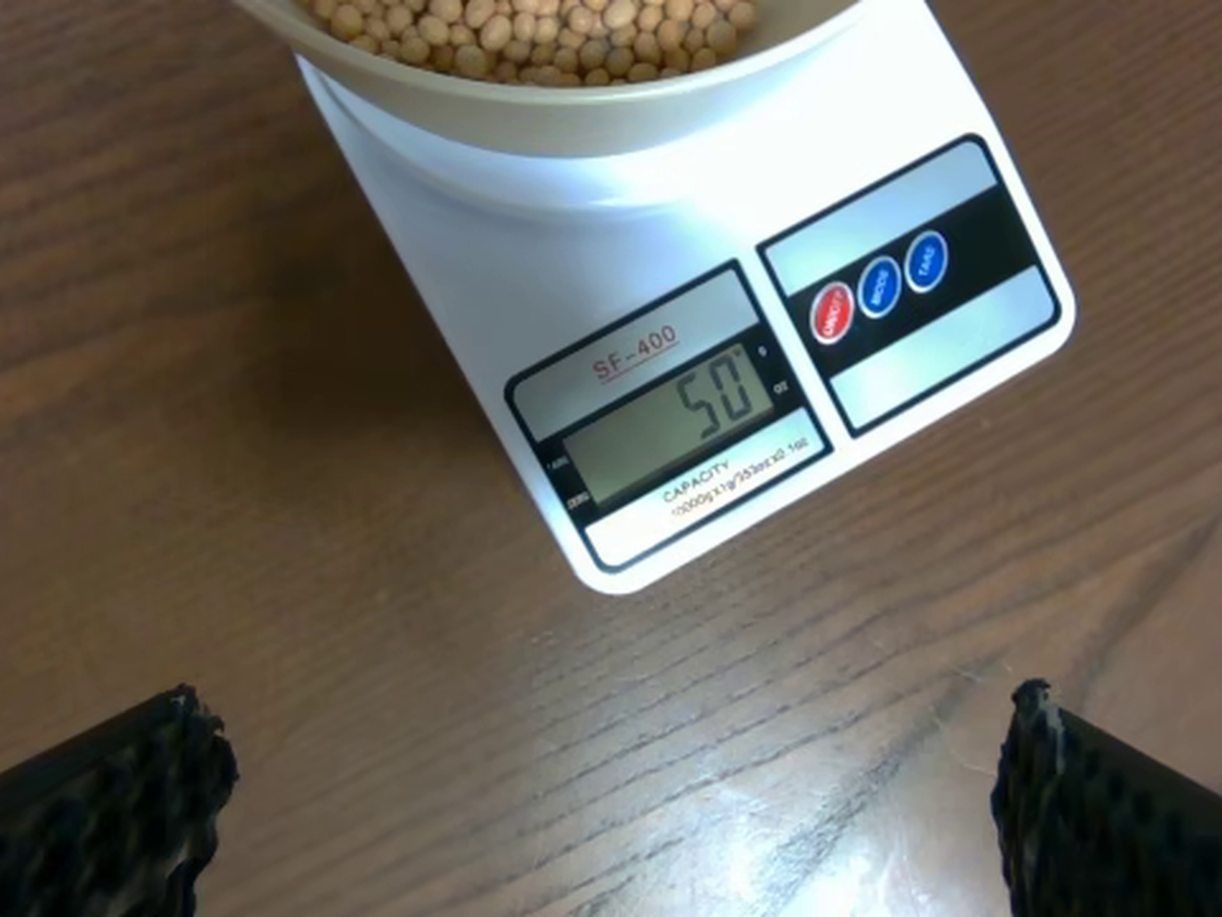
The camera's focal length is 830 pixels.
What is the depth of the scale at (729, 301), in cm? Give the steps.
Actual size ≈ 15.3 cm
Edge pixels: (446, 341), (955, 62)
Apparent size = sqrt((955 - 446)^2 + (341 - 62)^2) = 580 px
Depth = focal length * actual size / apparent size = 830 * 15.3 / 580 = 21.9 cm
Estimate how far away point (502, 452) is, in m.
0.216
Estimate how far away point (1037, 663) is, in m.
0.225
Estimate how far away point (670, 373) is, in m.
0.212
